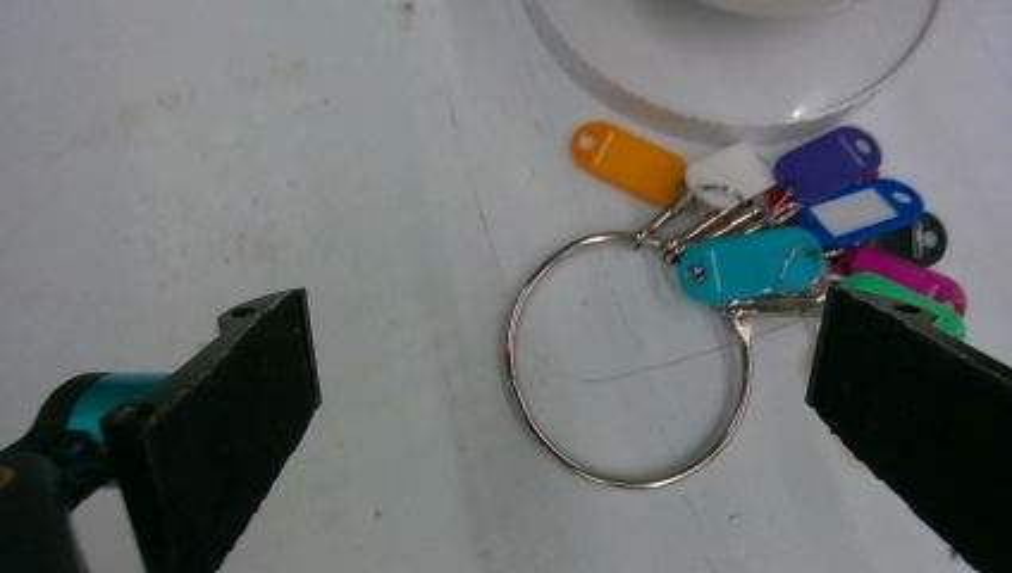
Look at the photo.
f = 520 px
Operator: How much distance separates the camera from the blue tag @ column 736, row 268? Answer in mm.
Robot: 174 mm
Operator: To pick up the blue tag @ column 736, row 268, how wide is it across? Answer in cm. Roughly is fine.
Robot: 2 cm
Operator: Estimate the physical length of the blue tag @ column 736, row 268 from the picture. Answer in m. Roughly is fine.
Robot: 0.05 m
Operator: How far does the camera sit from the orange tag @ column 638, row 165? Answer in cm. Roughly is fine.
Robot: 19 cm
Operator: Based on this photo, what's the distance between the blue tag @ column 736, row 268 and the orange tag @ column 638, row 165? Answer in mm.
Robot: 51 mm
